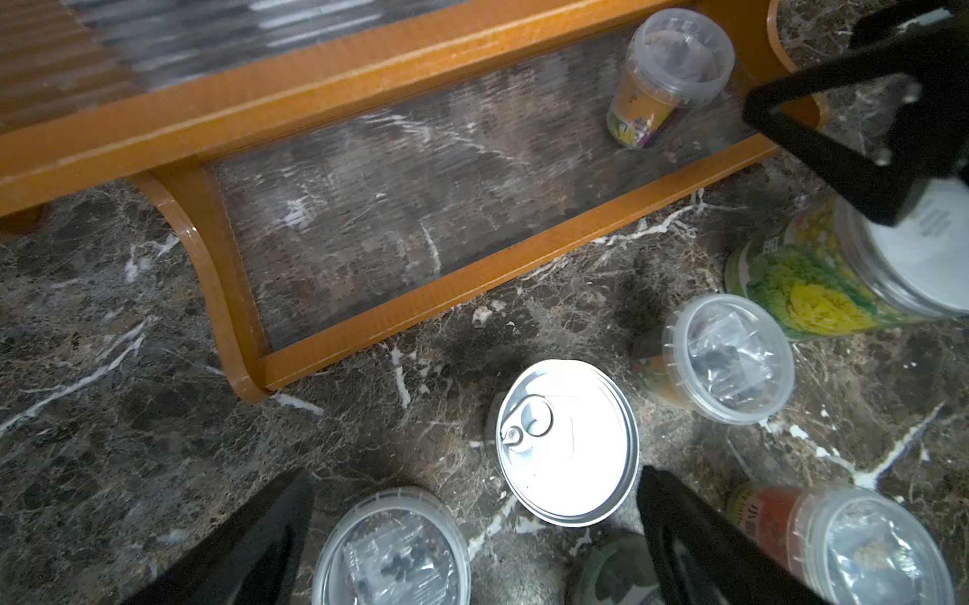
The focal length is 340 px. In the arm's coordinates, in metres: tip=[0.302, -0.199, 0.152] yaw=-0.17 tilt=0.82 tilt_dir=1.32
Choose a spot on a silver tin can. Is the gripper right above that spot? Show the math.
Silver tin can: pixel (560, 429)
Where the gripper would land: (458, 450)
Gap right in the image ≈ 0.051 m
Gap up in the image ≈ 0.012 m
Image right, in the arm's axes = (cos(yaw), sin(yaw)) = (cos(-0.17), sin(-0.17)) = (0.986, -0.169)
Image up, in the arm's axes = (-sin(yaw), cos(yaw)) = (0.169, 0.986)
Move = gap right × image right + gap up × image up = 0.051 × (0.986, -0.169) + 0.012 × (0.169, 0.986) = (0.052, 0.003) m
New position = tip + move = (0.302, -0.199) + (0.052, 0.003) = (0.354, -0.196) m
Length of the move = √(0.052² + 0.003²) = 0.052 m
Lined up (within 0.02 m)? 0.052 ≥ 0.02, so no
